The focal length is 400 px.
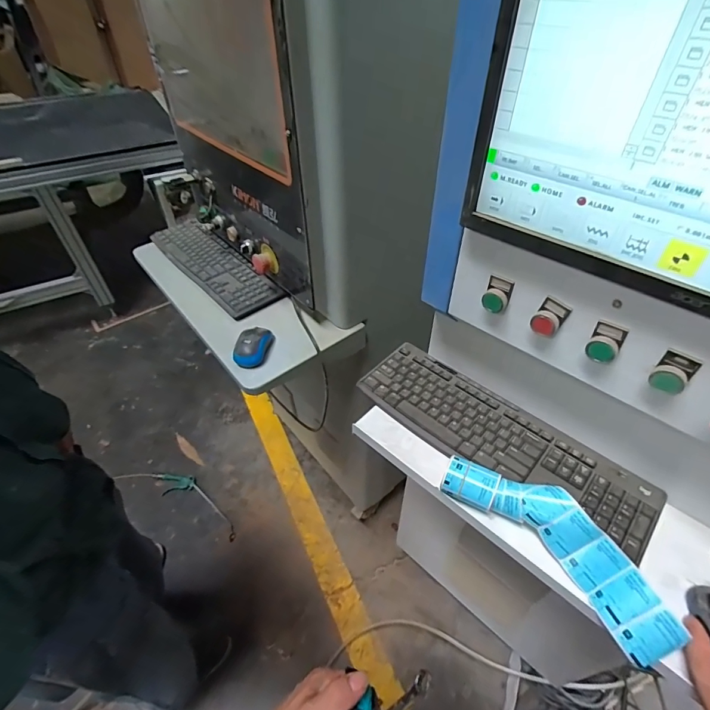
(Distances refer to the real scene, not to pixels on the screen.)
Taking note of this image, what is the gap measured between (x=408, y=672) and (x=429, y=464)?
3.507 ft

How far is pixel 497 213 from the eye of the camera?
43.5cm

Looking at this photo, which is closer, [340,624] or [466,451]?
[466,451]

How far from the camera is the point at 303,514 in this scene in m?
1.608

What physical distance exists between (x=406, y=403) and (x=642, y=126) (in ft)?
1.459

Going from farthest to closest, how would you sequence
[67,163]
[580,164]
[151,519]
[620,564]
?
1. [67,163]
2. [151,519]
3. [620,564]
4. [580,164]

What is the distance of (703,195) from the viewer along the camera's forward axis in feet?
1.025

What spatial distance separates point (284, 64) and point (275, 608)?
1538 mm

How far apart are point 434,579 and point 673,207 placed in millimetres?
1343

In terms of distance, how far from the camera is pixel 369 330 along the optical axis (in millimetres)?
822

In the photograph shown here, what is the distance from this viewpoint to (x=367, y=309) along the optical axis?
0.790m

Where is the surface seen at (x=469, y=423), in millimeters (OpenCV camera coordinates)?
(176, 106, 619)

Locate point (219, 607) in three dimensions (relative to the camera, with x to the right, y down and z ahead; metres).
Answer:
(-0.463, 0.865, 1.381)

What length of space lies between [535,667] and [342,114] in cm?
149.9

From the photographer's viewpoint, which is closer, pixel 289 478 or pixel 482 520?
pixel 482 520

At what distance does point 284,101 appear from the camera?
1.715ft

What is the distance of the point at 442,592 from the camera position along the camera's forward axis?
1339 millimetres

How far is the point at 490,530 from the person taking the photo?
20.85 inches

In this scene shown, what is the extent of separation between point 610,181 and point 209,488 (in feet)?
5.755

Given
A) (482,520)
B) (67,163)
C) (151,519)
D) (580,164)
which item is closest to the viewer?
(580,164)

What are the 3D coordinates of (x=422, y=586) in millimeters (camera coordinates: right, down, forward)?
(228, 782, 1360)

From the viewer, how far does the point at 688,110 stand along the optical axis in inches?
11.50

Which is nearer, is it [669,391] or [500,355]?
[669,391]
